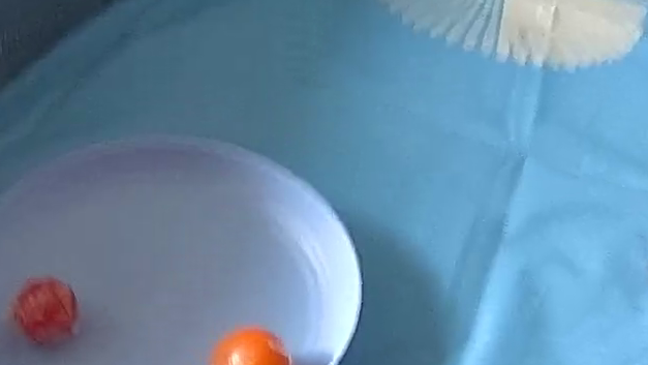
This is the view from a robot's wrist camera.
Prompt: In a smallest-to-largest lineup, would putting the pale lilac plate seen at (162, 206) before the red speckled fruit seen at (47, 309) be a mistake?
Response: yes

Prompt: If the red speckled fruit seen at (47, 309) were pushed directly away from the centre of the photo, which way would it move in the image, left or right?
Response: left

